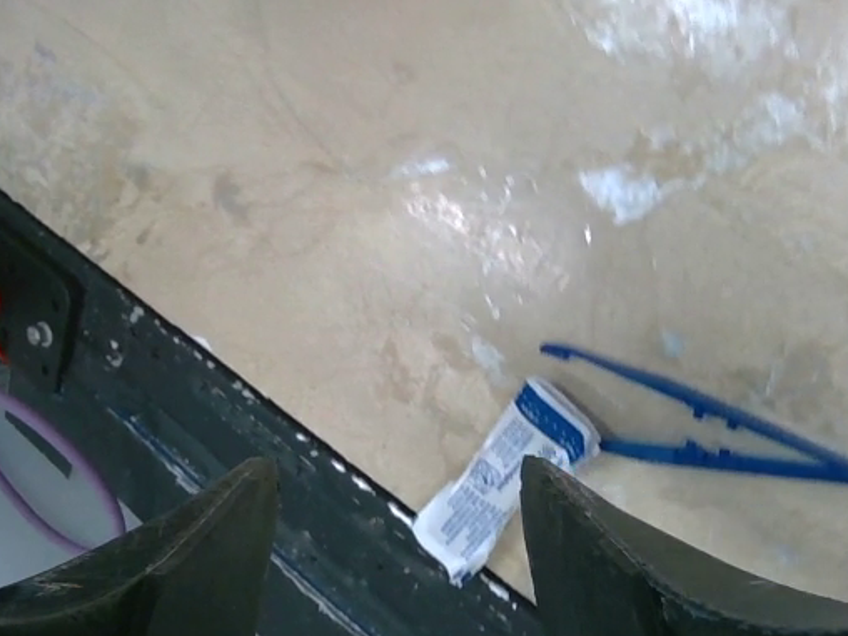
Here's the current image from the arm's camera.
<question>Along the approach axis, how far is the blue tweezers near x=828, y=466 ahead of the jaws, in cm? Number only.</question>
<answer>1.9</answer>
